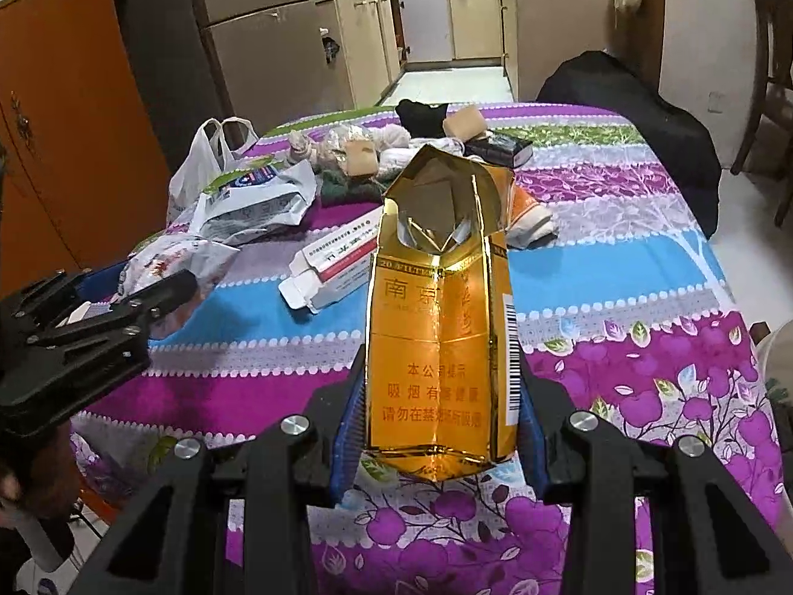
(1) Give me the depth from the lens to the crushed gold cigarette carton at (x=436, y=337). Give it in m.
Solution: 0.113 metres
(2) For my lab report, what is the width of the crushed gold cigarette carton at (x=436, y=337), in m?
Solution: 0.044 metres
